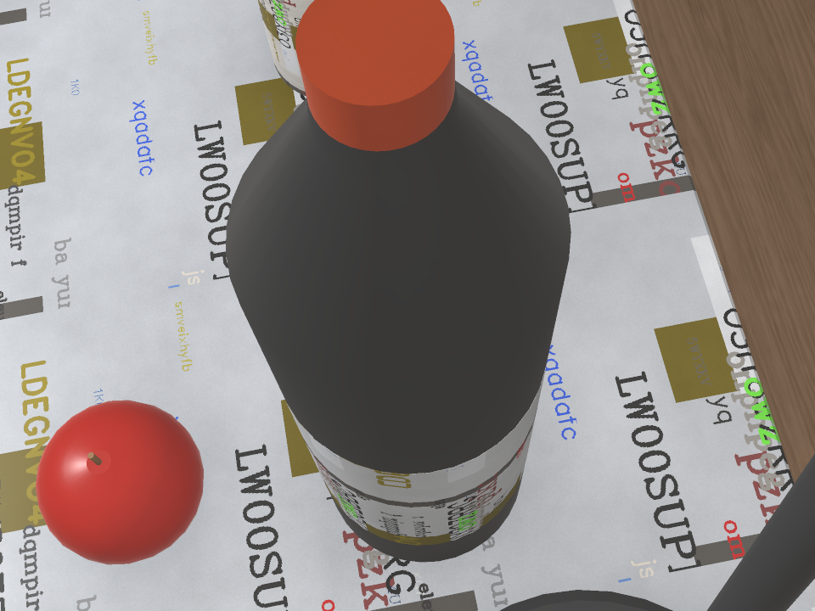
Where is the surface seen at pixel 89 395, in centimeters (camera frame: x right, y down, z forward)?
(-15.0, 4.3, 50.9)

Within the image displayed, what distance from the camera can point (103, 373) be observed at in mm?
513

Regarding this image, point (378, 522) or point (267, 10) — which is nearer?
point (378, 522)

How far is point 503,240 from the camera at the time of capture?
0.801ft

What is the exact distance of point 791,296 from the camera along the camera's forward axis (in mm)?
1186

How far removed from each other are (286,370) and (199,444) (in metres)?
0.24

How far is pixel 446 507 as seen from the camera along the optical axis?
1.237 feet

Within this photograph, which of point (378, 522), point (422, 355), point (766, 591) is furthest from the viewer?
point (378, 522)

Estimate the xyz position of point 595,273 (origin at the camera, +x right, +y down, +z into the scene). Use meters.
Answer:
(0.091, -0.015, 0.522)

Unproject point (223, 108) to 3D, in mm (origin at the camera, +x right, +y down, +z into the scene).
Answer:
(-97, -104, 569)

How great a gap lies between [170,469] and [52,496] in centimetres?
4.7

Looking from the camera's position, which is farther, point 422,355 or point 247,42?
point 247,42

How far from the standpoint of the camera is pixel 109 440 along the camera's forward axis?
1.426ft

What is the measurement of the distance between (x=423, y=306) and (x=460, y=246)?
1.7 cm

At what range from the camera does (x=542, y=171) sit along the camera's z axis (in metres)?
0.27

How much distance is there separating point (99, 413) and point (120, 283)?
10.4cm

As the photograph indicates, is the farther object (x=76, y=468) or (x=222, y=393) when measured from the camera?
(x=222, y=393)

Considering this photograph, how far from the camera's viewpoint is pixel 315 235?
236 mm

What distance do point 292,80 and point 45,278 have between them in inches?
6.26

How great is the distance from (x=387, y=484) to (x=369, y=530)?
97 millimetres

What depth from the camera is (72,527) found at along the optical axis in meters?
0.43

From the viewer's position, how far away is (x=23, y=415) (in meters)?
0.51

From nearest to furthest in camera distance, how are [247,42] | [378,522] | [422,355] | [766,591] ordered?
[766,591]
[422,355]
[378,522]
[247,42]
